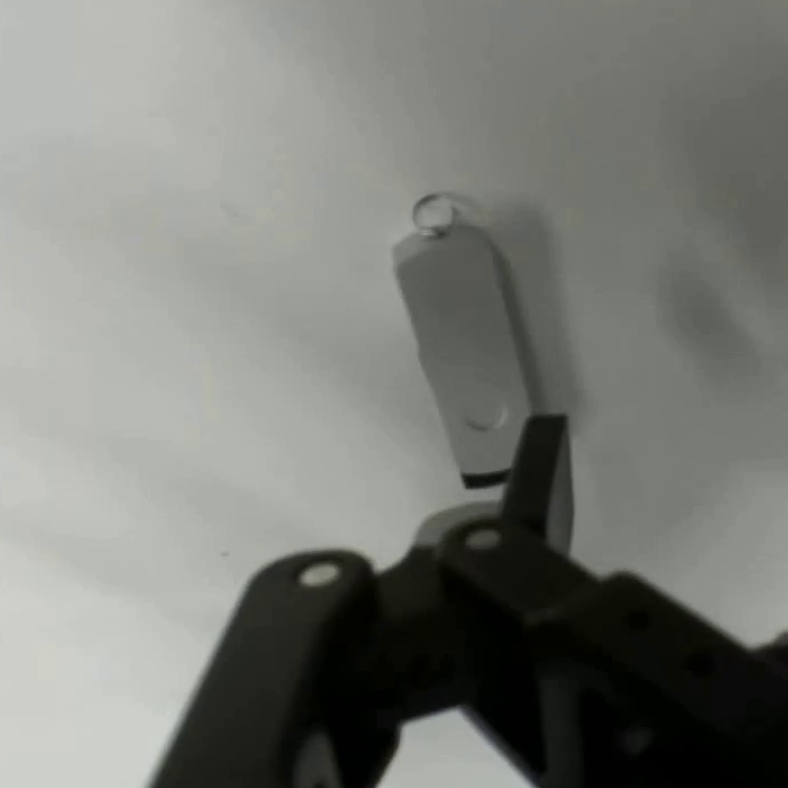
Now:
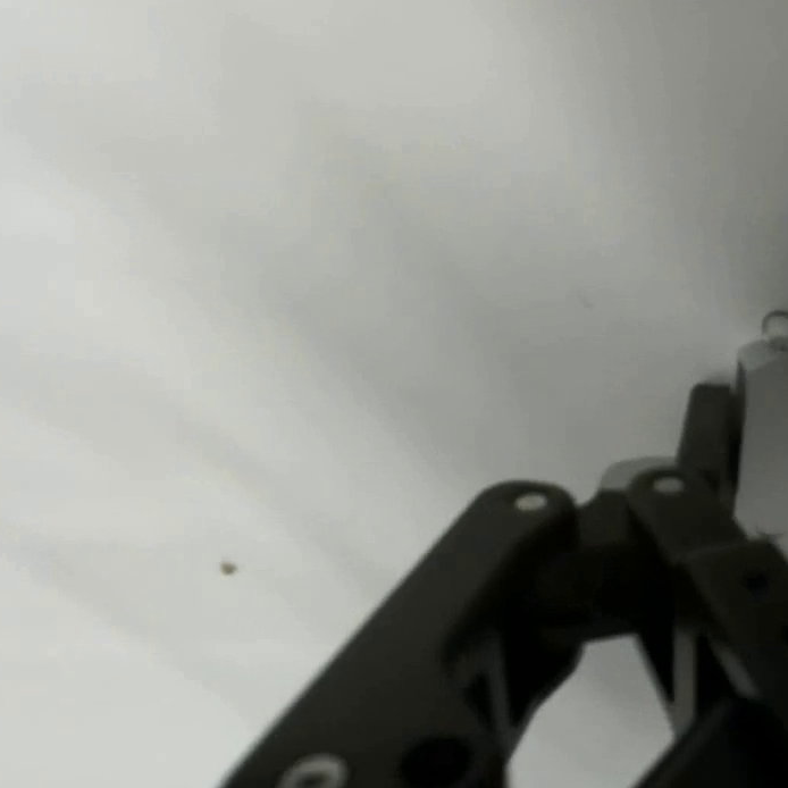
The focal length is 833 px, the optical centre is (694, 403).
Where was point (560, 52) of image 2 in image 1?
out of view
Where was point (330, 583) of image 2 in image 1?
[96, 530]
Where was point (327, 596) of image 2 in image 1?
[96, 544]
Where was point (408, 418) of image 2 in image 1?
[136, 352]
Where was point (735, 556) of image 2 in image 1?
on the gripper
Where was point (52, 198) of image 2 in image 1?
out of view
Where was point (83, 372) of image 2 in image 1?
out of view
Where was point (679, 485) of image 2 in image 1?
on the gripper
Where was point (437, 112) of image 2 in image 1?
[83, 20]
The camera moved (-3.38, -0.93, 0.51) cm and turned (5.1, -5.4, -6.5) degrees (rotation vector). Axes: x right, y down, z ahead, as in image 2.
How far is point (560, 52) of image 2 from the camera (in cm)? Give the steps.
In image 1: out of view, so can't triangulate
Depth by eye ~ 14.0 cm
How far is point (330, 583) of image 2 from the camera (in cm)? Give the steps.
In image 1: (96, 530)
Lens distortion: small
With the camera's turn undone = (96, 530) rotated by (-5.1, 5.4, 6.5) degrees = (187, 535)
Parallax in x = 187 - 330 = -143 px
Pixels from centre = 187 - 694 = -507 px
Depth = (focal length * move right - pixels from centre * move ahead) / parallax = (833 * (-3.38) - (-507) * 0.51) / (-143) = (-2815.54 - (-258.57)) / (-143) = -2556.97 / (-143) = 17.9 cm
